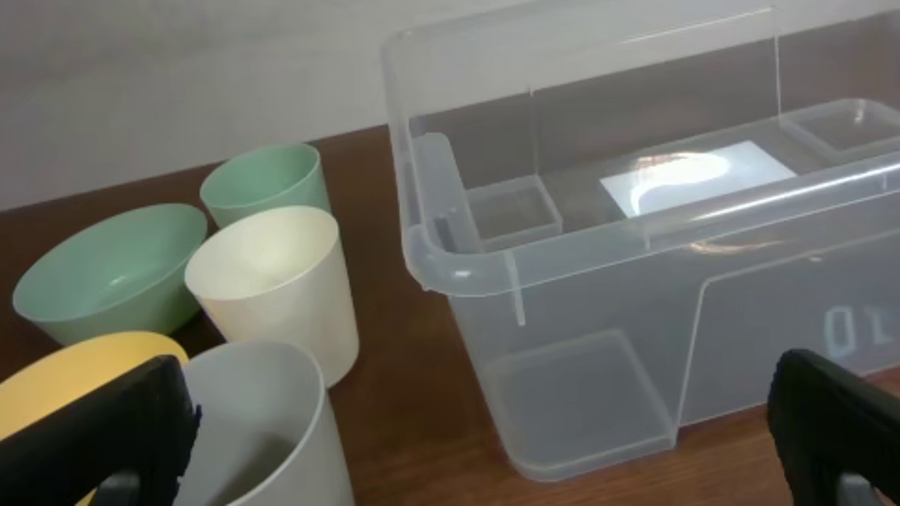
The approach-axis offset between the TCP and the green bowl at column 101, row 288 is 11.0 inches.
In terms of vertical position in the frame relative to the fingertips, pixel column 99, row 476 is further down.
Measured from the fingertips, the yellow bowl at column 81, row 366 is 12.3 inches away.
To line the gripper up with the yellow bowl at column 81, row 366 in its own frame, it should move 8.4 inches to the left and 6.2 inches down.
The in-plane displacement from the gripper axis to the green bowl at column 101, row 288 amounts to 10.9 inches to the left and 7.6 inches down.
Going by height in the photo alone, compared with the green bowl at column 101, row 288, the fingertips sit lower.
